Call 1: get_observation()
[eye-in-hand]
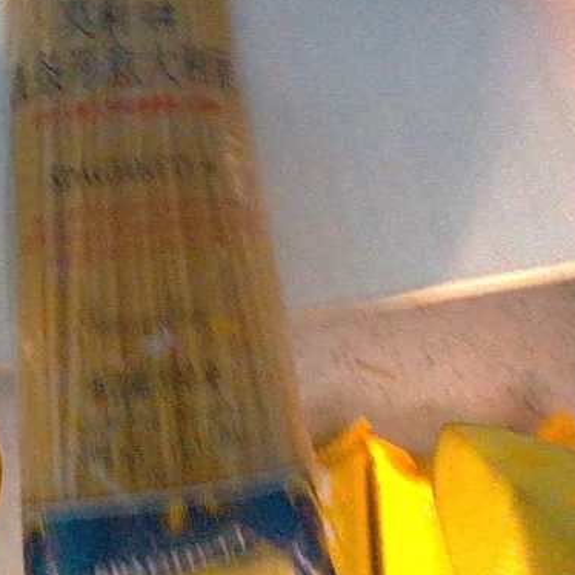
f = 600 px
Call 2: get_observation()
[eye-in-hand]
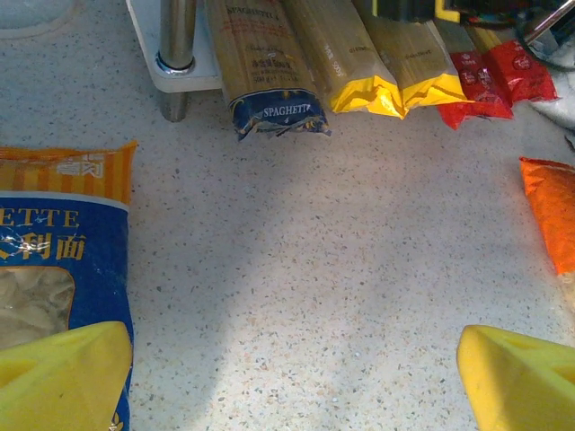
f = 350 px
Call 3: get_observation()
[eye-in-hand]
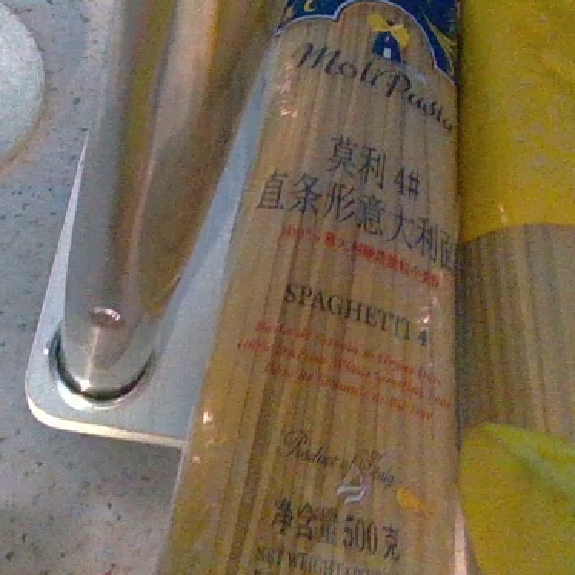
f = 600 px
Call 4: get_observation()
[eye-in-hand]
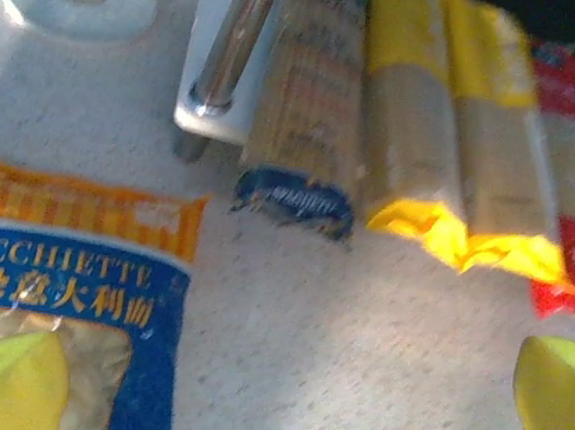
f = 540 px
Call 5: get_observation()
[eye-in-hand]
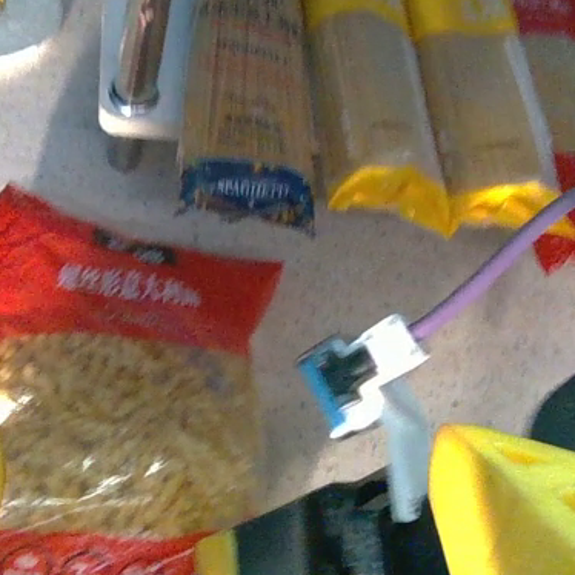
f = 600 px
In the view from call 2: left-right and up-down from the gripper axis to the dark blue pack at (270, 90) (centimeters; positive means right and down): (-1.8, -3.8)
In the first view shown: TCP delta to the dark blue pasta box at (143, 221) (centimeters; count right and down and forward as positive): (-1.9, -0.3, 7.7)
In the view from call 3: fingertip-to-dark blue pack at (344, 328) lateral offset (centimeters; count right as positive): 3.6
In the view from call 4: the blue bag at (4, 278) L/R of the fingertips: left
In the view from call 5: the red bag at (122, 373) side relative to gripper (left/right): left
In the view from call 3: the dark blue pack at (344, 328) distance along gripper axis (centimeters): 6.9
